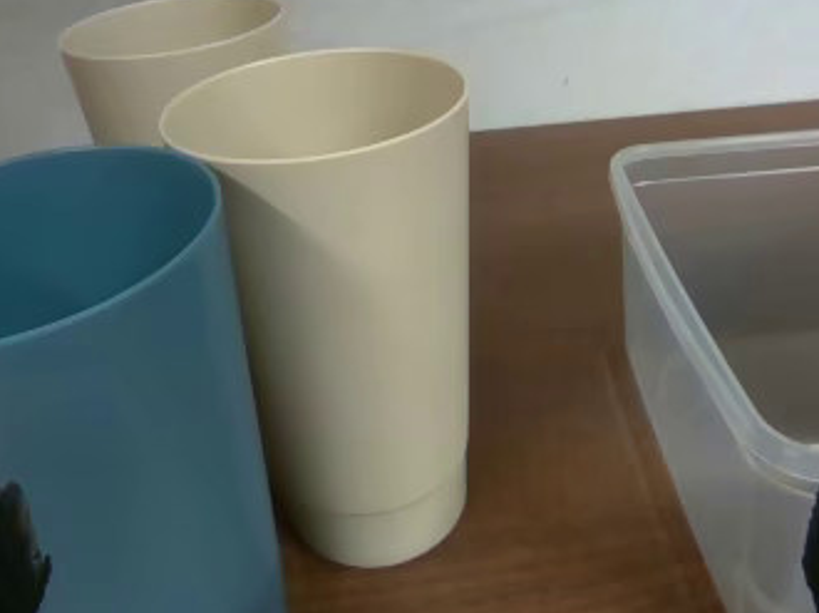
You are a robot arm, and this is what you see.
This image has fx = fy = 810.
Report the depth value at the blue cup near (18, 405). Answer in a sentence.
Looking through the camera, the blue cup near (18, 405) is about 14.9 centimeters away.

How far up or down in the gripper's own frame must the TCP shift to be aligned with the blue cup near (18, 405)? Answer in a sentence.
The up/down offset of the blue cup near (18, 405) from the tool axis, in the gripper's frame, is 2.1 centimeters down.

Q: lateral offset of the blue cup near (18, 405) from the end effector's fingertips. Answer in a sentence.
The lateral offset of the blue cup near (18, 405) from the gripper fingertips is 7.6 centimeters to the left.

